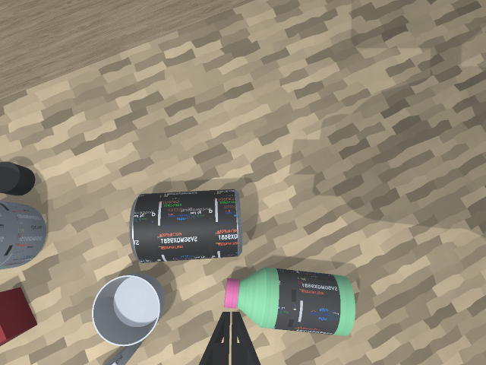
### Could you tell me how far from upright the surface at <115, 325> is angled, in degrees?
Roughly 7 deg.

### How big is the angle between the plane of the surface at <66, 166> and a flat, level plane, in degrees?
Roughly 0 deg.

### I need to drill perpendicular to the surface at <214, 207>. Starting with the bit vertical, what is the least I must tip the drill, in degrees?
Roughly 22 deg.

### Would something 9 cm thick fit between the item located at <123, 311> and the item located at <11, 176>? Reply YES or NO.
YES.

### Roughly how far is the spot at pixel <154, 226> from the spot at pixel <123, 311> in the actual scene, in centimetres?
Roughly 13 cm.

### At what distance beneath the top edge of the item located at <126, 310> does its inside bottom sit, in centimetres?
Roughly 4 cm.

